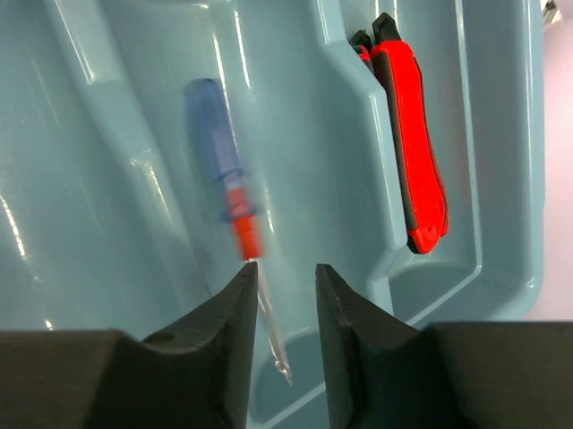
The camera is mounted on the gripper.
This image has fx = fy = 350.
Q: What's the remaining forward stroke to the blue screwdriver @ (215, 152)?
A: approximately 2.8 in
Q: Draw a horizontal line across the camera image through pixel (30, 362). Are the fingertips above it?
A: yes
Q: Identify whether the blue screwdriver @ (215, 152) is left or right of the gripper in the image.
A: left
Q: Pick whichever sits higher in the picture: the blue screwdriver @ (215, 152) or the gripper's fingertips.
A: the blue screwdriver @ (215, 152)
